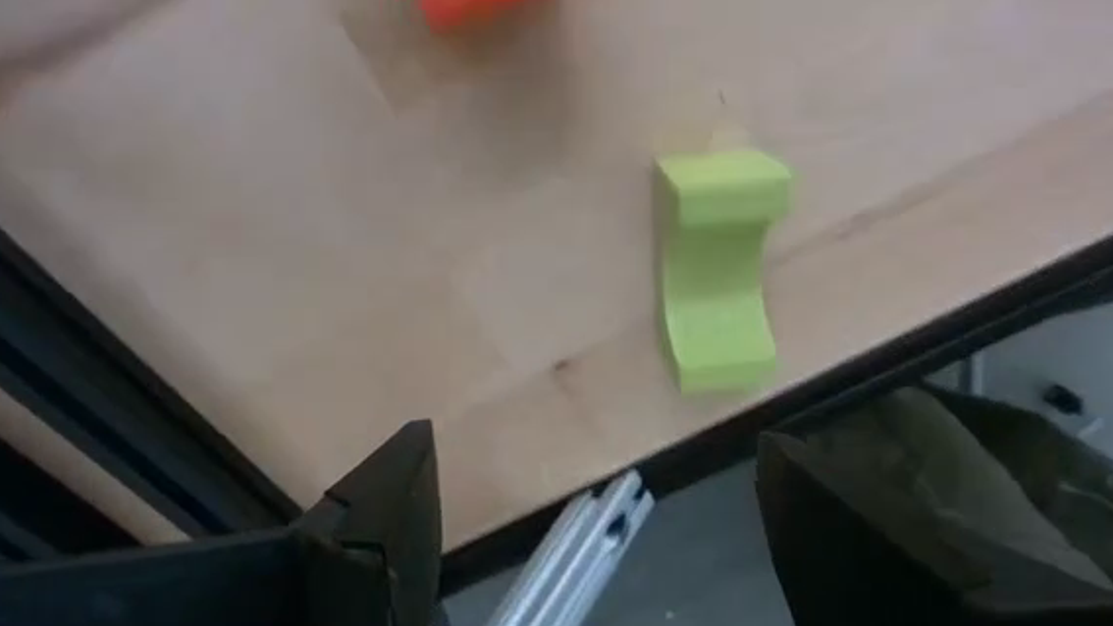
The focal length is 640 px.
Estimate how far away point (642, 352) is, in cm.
19.7
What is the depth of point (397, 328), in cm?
18.3
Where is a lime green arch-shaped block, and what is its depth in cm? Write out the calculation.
Pixel: (717, 269)
Edges: (722, 146), (722, 391)
Span in the image = 391 - 146 = 245 px
Real span ≈ 6.9 cm
Depth = focal length × real span / span in the image = 640 × 6.9 / 245 = 18.0 cm
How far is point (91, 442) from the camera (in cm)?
18.2
